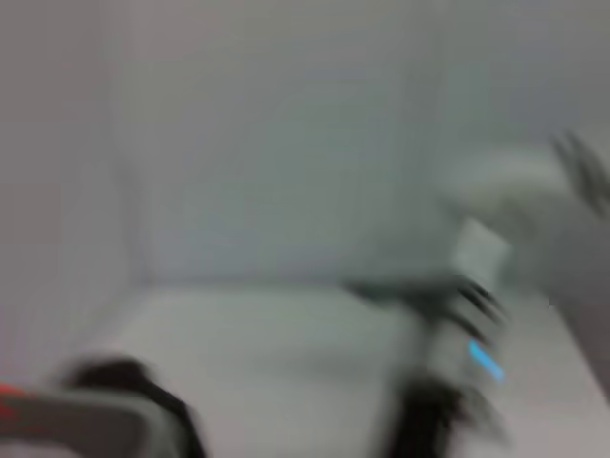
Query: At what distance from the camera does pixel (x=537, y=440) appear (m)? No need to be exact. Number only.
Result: 0.50
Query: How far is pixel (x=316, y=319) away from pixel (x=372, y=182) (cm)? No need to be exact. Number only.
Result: 21
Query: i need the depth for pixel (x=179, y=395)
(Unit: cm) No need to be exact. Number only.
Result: 58
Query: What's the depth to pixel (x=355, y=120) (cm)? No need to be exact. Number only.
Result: 74
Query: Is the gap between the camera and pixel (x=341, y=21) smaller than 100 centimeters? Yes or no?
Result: yes
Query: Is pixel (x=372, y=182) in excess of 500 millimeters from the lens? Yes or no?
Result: yes
